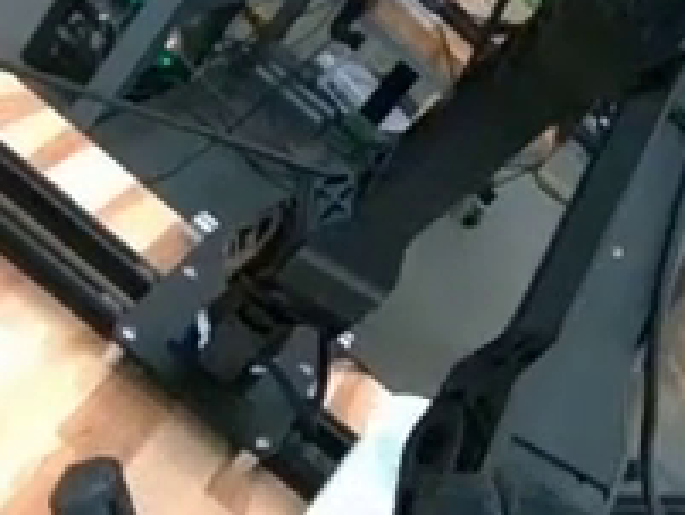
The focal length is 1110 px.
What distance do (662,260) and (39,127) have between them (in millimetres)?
548

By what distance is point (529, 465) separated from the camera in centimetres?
38.4

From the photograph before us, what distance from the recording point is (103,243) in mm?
747

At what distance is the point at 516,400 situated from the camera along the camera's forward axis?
38.6cm

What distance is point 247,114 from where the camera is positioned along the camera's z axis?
297.2 cm

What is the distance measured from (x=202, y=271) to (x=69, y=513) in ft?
1.208

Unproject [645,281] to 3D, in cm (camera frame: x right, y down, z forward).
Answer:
(11.6, 0.9, 41.6)

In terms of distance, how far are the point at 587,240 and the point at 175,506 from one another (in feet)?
1.059

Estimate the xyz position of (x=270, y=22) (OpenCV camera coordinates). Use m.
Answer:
(-0.188, -0.633, 3.072)

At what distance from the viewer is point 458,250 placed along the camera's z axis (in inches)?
139.91

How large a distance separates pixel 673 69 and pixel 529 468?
0.171m

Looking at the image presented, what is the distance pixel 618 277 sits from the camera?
16.16 inches

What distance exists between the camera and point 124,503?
40.7 centimetres

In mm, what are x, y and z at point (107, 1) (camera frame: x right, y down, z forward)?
(-512, -557, 2506)

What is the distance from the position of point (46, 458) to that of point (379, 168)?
239mm

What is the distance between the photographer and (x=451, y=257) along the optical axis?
3487 millimetres

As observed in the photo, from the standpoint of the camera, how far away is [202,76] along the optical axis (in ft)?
9.685

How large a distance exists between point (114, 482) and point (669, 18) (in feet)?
0.927
